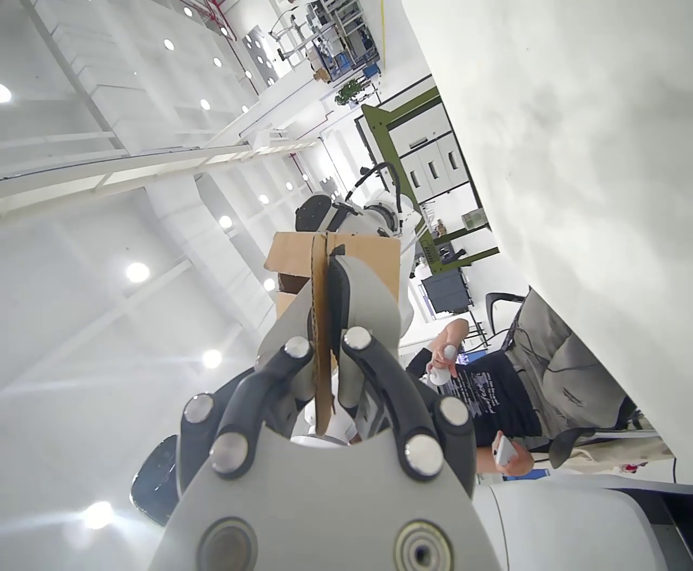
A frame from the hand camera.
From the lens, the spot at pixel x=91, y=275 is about 3251 mm away.
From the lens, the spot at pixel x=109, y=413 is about 3030 mm away.
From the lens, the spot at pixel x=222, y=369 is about 4282 mm away.
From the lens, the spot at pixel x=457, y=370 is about 882 mm away.
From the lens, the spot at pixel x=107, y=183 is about 3372 mm away.
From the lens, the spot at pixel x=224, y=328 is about 4559 mm away.
